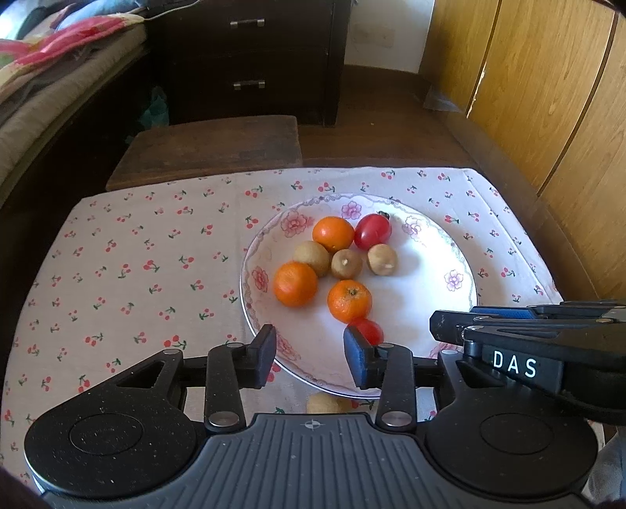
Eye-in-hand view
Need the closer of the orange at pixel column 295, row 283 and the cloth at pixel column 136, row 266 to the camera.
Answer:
the orange
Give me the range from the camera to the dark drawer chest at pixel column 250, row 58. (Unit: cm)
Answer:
approx. 66.8 cm
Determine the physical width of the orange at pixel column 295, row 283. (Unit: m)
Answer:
approx. 0.035 m
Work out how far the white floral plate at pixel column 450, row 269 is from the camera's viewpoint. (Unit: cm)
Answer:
approx. 23.4 cm
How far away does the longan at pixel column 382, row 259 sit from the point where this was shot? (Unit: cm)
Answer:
approx. 23.4 cm
